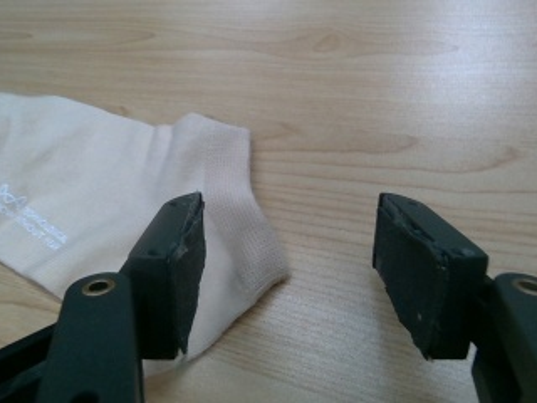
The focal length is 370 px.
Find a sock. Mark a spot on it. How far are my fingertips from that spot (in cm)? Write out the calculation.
Where the fingertips would meet: pixel (289, 222), depth ≈ 11.2 cm
Sock: pixel (56, 173), depth ≈ 16.6 cm
Ahead = object depth - fingertip depth = 16.6 - 11.2 = 5.4 cm
Right of the fingertips ≈ -10.2 cm
Down from the fingertips ≈ -1.9 cm
Distance = √(ahead² + right² + down²) = √(5.4² + (-10.2)² + (-1.9)²) = 11.7 cm
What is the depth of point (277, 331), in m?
0.110
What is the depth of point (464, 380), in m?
0.094
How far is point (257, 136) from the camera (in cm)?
15.5
